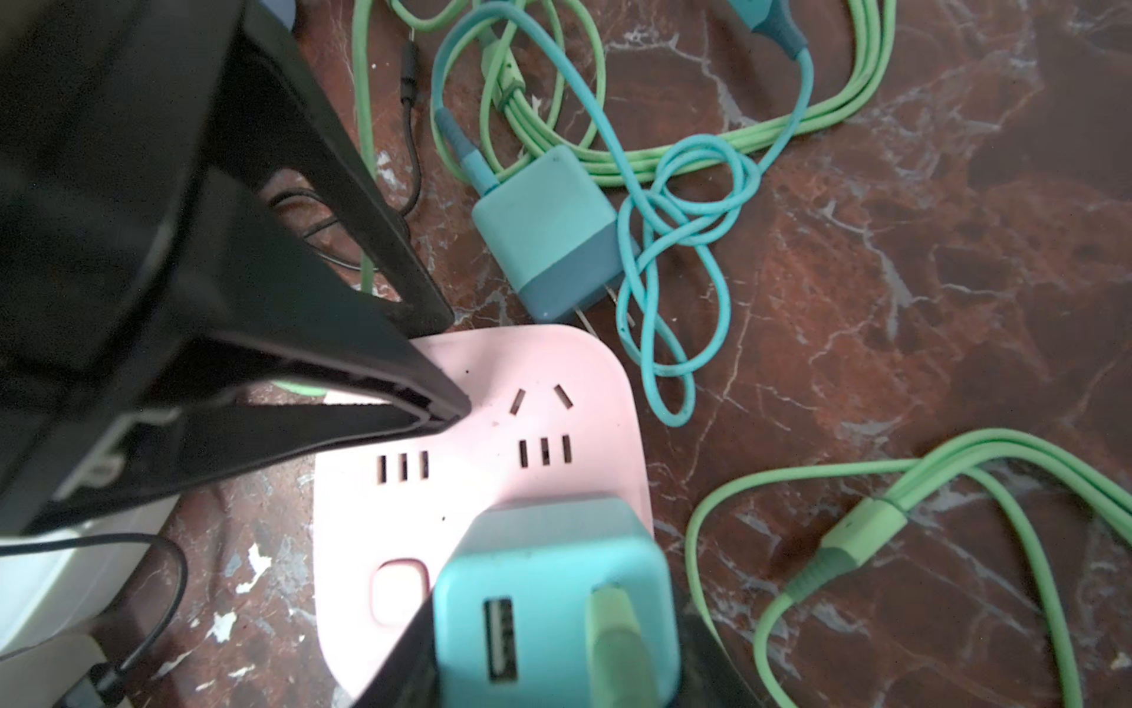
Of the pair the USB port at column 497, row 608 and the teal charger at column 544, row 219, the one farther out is the teal charger.
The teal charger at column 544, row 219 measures 40 mm across.
